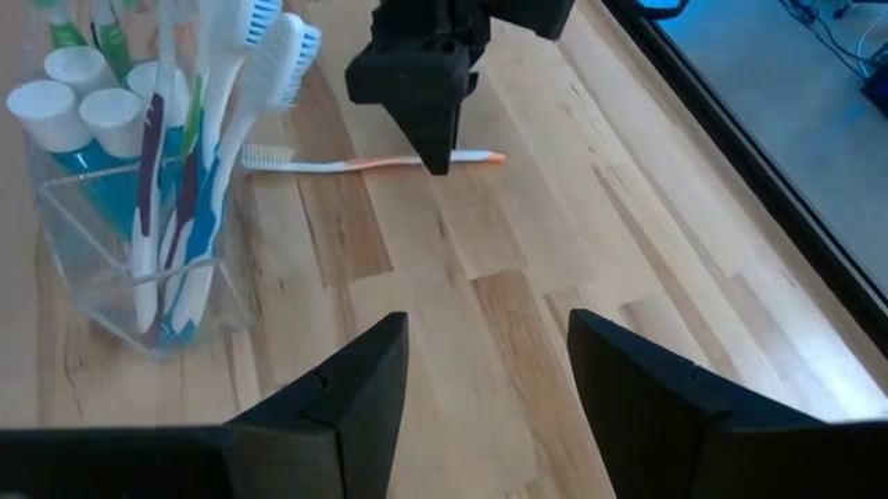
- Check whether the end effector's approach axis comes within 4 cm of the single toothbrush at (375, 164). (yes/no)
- No.
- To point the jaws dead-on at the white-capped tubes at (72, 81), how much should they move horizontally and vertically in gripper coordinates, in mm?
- Left 171 mm, up 56 mm.
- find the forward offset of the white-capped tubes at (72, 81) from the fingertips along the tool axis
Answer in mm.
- Approximately 103 mm.
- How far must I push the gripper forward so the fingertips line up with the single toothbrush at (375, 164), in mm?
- Approximately 220 mm.
